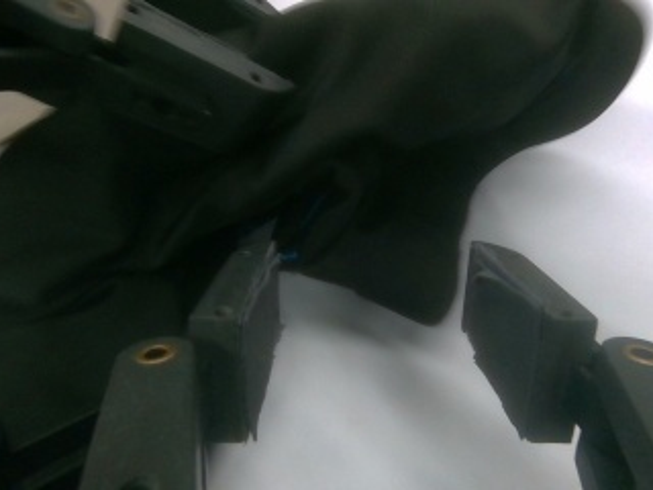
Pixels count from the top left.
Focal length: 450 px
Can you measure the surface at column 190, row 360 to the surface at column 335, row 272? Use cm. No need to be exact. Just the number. 9
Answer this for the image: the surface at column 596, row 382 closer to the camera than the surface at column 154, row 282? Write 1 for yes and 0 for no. 1
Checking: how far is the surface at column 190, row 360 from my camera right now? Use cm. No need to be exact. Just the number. 6
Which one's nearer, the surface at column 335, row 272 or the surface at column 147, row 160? surface at column 147, row 160
